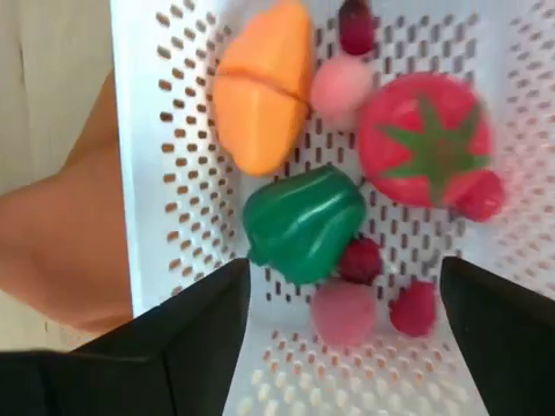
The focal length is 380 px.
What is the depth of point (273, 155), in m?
0.16
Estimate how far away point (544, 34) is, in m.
0.14
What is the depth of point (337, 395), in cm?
15.4
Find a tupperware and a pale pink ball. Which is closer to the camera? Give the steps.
Tupperware: at (146, 173), depth: about 12.4 cm
Pale pink ball: at (341, 86), depth: about 15.6 cm
Comparison: 12.4 < 15.6
Answer: tupperware
